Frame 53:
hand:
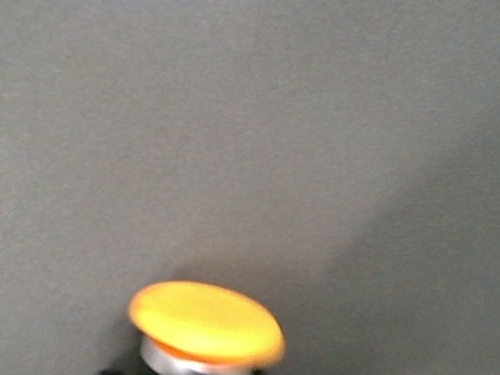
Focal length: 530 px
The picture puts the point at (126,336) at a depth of 152 mm.
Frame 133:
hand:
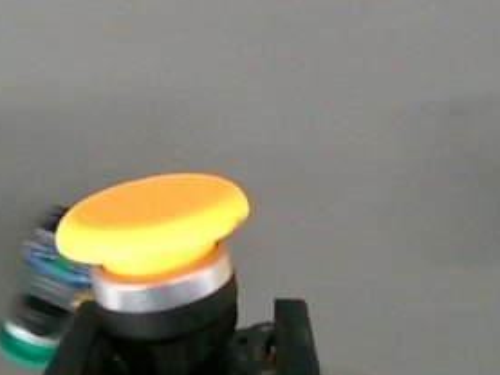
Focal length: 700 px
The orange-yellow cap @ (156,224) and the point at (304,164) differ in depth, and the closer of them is the orange-yellow cap @ (156,224).
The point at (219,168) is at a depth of 365 mm.
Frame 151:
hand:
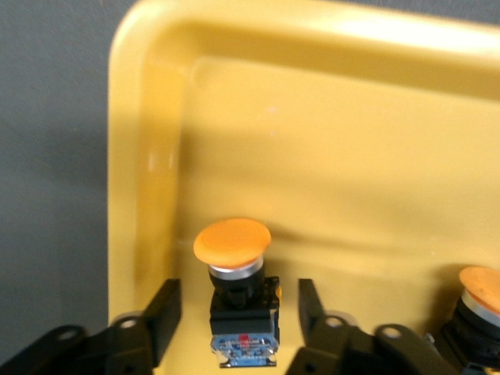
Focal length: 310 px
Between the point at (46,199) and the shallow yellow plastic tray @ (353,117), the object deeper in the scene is the point at (46,199).
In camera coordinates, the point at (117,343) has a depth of 100 mm.
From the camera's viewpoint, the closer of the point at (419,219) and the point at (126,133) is the point at (126,133).
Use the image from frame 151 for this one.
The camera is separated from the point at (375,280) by 180 mm.
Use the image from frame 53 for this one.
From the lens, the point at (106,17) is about 143 mm away.
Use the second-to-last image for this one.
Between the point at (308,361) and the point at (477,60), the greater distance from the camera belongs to the point at (477,60).
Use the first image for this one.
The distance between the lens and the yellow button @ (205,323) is 130 mm.
